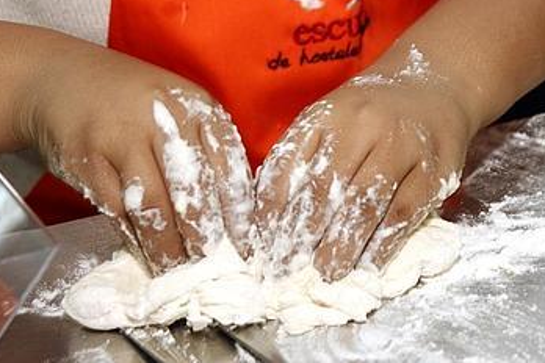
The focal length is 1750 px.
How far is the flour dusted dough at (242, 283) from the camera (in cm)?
62.0
